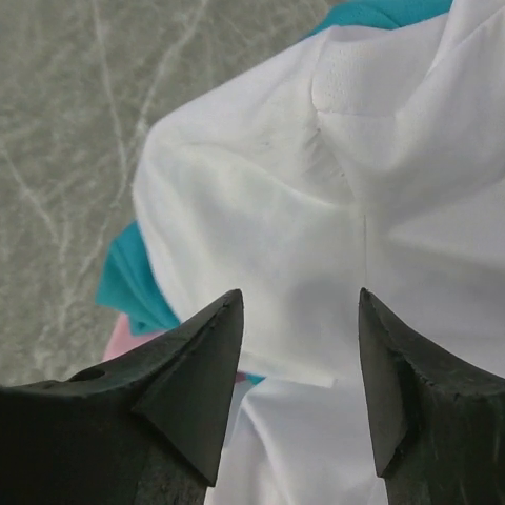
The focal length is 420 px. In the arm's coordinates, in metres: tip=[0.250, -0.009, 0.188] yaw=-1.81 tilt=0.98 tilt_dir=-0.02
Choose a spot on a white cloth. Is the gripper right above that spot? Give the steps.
White cloth: at (444, 163)
Spot straight below the gripper: (330, 297)
Gap right in the image ≈ 0.050 m
Gap up in the image ≈ 0.047 m
Image right, in the arm's axes = (cos(yaw), sin(yaw)) = (cos(-1.81), sin(-1.81)) = (-0.237, -0.972)
Image up, in the arm's axes = (-sin(yaw), cos(yaw)) = (0.972, -0.237)
Move = gap right * image right + gap up * image up = 0.050 * (-0.237, -0.972) + 0.047 * (0.972, -0.237) = (0.034, -0.060) m
Target = tip + move = (0.250, -0.009) + (0.034, -0.060) = (0.284, -0.069) m
Distance to move = sqrt(0.034^2 + (-0.060)^2) = 0.069 m
Lined up (within 0.02 m)? 0.069 >= 0.02, so no
